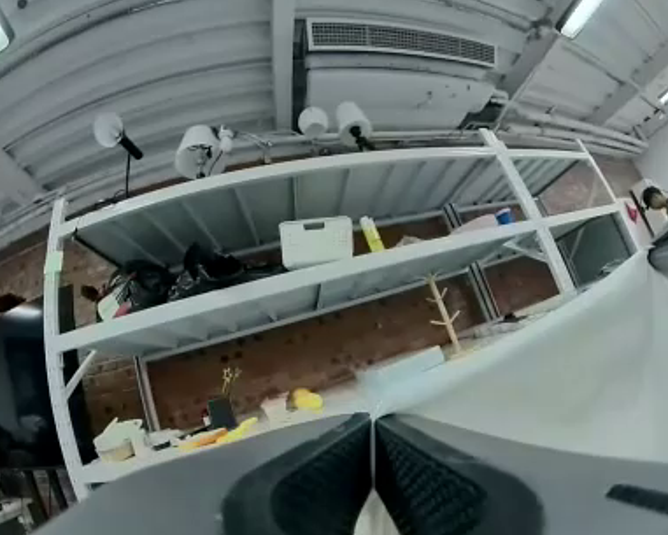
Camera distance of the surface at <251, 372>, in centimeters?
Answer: Close to 126.0 cm.
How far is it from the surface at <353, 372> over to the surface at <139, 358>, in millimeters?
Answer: About 1101 mm.
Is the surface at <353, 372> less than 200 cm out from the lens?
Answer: yes
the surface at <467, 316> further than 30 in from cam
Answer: yes
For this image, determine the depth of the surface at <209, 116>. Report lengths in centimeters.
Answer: Estimated at 163.7 cm.
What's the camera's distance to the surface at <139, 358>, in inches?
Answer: 45.8 in, roughly.
